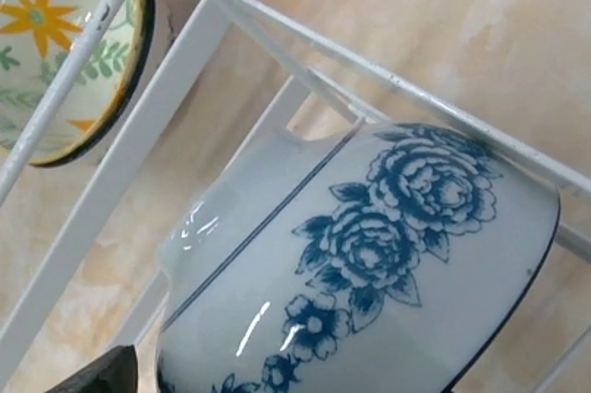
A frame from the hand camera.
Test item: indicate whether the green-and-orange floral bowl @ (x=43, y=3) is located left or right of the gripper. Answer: left
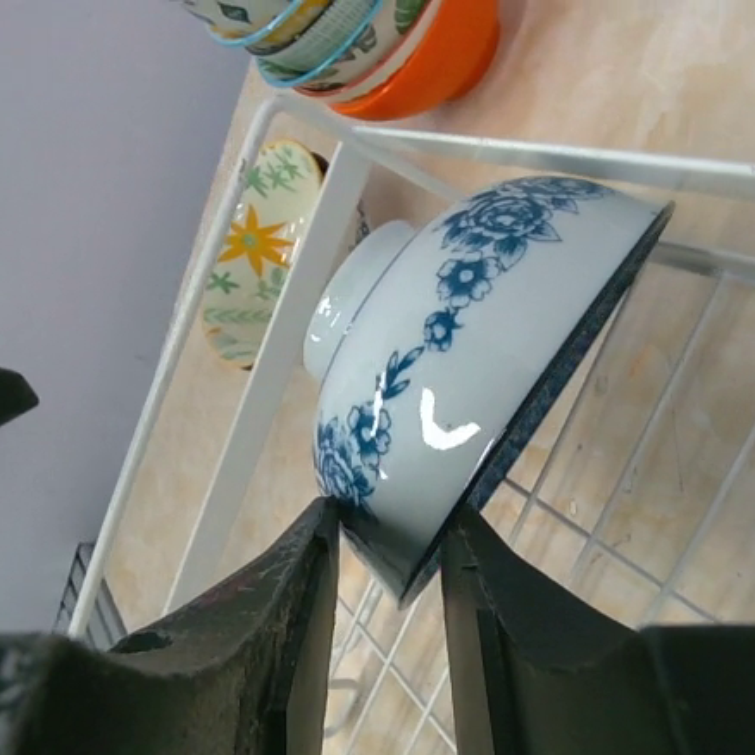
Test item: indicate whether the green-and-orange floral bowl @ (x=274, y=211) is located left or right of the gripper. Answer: left
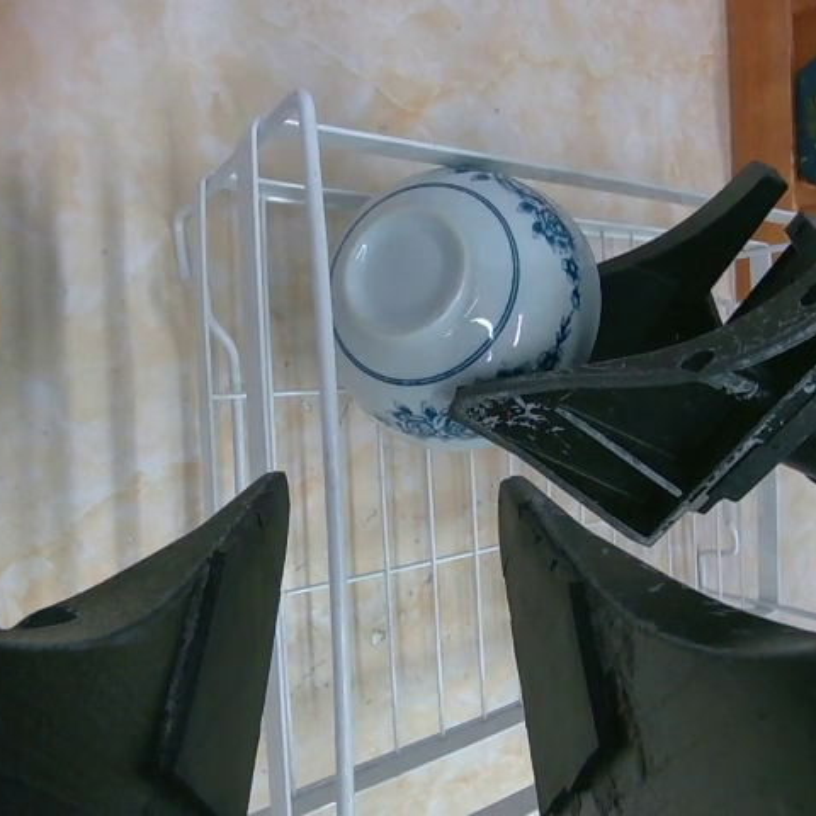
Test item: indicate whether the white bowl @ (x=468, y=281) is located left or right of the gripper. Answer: right
